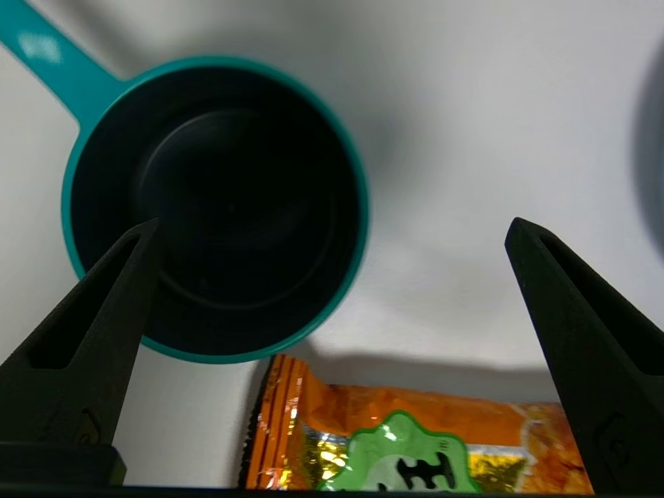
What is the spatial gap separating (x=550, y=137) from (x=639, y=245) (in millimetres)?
76

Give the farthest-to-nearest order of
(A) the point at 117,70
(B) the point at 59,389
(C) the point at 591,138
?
(C) the point at 591,138
(A) the point at 117,70
(B) the point at 59,389

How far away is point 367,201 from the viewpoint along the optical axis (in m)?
0.167

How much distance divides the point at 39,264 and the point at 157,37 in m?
0.129

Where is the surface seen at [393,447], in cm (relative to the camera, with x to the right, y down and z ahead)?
(2.7, 8.9, 20.1)

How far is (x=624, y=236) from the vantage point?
0.251 metres

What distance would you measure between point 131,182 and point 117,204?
0.050 ft

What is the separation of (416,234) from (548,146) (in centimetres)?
8.2

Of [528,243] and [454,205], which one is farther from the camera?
[454,205]

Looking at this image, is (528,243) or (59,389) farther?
(528,243)

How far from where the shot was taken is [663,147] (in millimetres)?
249

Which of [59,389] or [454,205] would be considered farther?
[454,205]

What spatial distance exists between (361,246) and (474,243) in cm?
9.7

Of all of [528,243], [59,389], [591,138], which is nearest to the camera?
[59,389]

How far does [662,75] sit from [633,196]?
6.3cm

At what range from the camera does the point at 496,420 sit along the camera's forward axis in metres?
0.214

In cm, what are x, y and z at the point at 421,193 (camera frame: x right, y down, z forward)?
(4.6, -2.9, 23.6)

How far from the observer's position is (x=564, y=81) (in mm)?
240

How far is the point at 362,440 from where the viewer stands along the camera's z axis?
0.196m

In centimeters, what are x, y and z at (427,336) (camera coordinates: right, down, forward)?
(5.0, 4.7, 24.3)

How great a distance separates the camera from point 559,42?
9.36 inches

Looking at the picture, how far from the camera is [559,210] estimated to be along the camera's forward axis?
245 mm

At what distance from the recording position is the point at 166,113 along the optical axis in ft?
0.639
